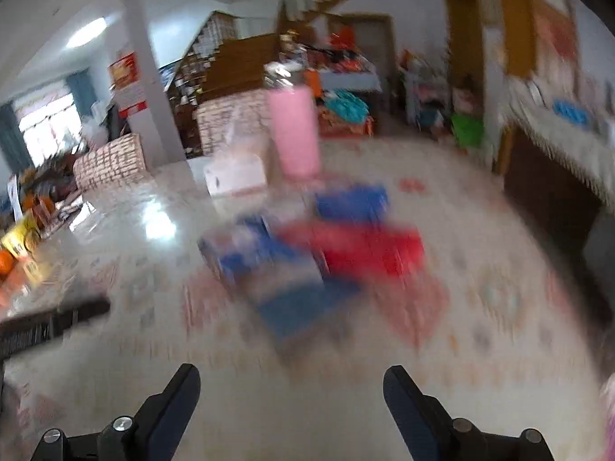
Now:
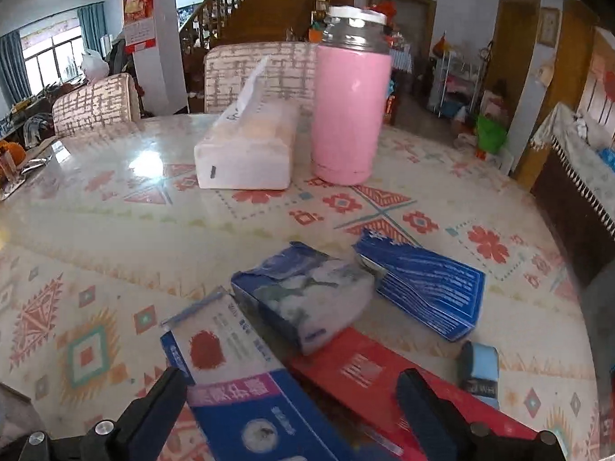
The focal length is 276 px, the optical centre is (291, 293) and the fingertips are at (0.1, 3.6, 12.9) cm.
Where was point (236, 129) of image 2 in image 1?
[228, 154]
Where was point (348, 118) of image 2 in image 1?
[294, 135]
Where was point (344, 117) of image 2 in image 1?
[291, 135]
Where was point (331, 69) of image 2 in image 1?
[275, 106]
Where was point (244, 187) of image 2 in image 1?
[238, 188]
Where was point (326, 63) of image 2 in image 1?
[272, 103]
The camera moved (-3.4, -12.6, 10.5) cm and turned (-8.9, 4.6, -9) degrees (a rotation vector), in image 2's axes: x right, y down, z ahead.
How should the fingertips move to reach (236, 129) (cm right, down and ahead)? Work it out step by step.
Same point in image 1: (228, 154)
Lens distortion: too large to triangulate
Estimated depth: about 22.3 cm
Right of the camera: about -5.3 cm
Down from the camera: about -15.4 cm
Offset = (right, down, depth) - fingertips = (-5.3, -15.4, 22.3) - (0.1, 3.6, 12.9) = (-5.4, -19.0, 9.4) cm
Between the fingers? no
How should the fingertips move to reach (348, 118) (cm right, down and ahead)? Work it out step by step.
Same point in image 1: (294, 135)
Lens distortion: too large to triangulate
Estimated depth: about 20.5 cm
Right of the camera: about 5.0 cm
Down from the camera: about -15.6 cm
Offset = (right, down, depth) - fingertips = (5.0, -15.6, 20.5) - (0.1, 3.6, 12.9) = (4.9, -19.2, 7.6) cm
Between the fingers? no
